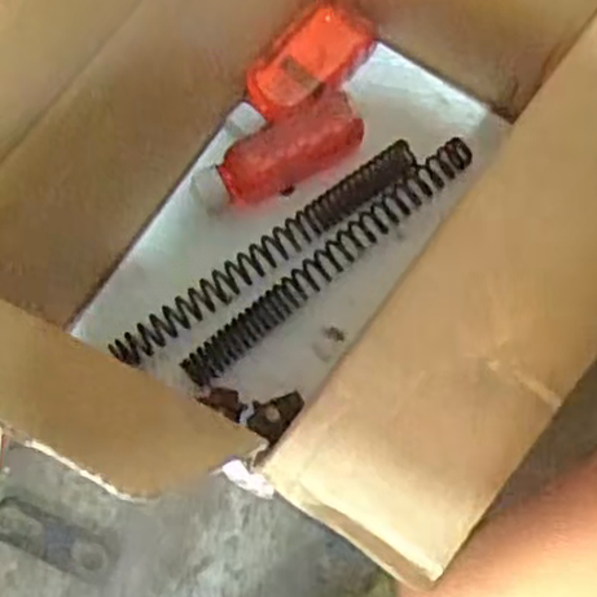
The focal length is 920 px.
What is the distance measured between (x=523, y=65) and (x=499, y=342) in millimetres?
249

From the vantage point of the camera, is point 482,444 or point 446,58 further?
point 446,58

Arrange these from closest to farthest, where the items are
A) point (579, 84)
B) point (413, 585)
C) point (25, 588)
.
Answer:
point (413, 585) → point (579, 84) → point (25, 588)

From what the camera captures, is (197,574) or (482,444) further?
(197,574)

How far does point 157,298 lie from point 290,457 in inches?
9.53

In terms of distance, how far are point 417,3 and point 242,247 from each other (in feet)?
0.654

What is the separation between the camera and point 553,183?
1.453ft

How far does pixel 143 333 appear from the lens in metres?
0.611

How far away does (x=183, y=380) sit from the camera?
0.605 m

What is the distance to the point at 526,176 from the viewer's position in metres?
0.441

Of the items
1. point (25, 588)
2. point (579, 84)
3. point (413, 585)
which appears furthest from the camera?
point (25, 588)

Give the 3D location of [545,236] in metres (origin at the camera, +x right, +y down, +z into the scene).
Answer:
(0.117, -0.029, 0.438)

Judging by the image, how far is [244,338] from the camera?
0.615 m

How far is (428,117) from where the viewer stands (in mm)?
683

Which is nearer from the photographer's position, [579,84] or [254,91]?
[579,84]

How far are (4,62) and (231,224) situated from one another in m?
0.239

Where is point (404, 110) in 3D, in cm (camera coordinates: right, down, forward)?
(7.8, -13.7, 68.1)

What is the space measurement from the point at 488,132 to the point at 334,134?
120 mm

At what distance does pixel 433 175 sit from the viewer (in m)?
0.640

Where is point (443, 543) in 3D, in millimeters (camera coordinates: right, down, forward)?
(65, 110, 408)

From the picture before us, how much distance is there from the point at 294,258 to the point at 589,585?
31.8 centimetres

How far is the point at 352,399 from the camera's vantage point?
414 millimetres

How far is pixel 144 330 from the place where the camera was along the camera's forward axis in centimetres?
61.1
